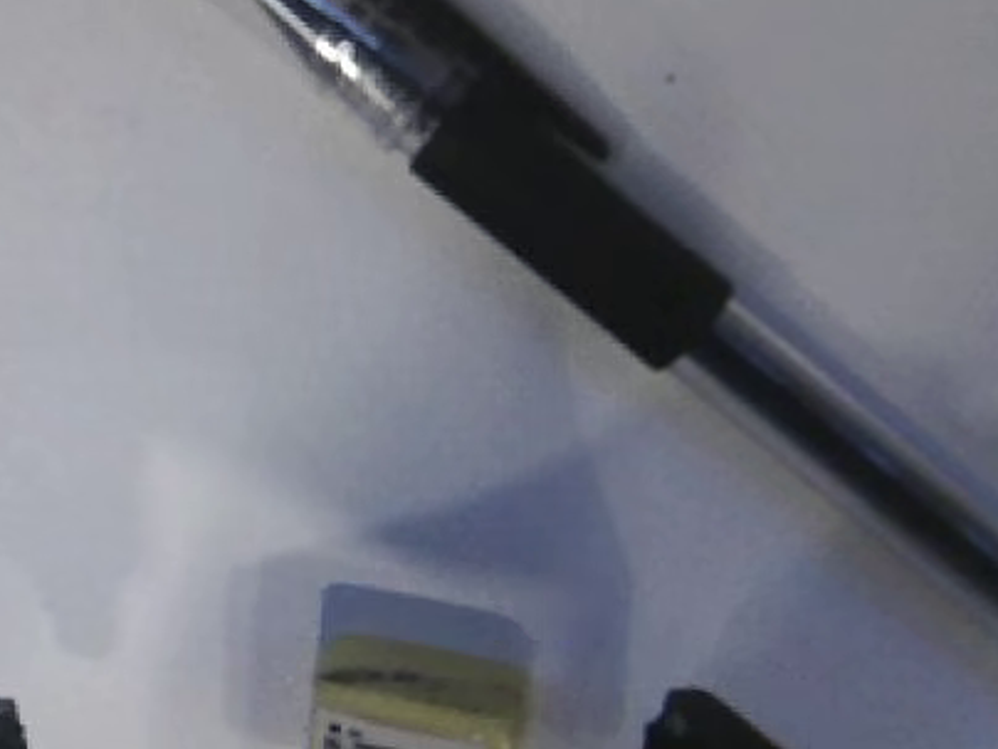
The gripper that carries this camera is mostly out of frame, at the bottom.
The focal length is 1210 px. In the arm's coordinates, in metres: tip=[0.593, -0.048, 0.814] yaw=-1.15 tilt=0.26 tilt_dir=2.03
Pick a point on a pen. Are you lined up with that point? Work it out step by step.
Pen: at (480, 132)
Where the gripper would land: (344, 694)
Offset right in the image ≈ 0.010 m
Offset up in the image ≈ 0.057 m
Image right, in the arm's axes = (cos(yaw), sin(yaw)) = (cos(-1.15), sin(-1.15)) = (0.408, -0.913)
Image up, in the arm's axes = (-sin(yaw), cos(yaw)) = (0.913, 0.408)
Move = offset right × image right + offset up × image up = 0.010 × (0.408, -0.913) + 0.057 × (0.913, 0.408) = (0.056, 0.014) m
New position = tip + move = (0.593, -0.048) + (0.056, 0.014) = (0.649, -0.034) m
Length of the move = √(0.056² + 0.014²) = 0.058 m
Lined up (within 0.02 m)? 0.058 ≥ 0.02, so no
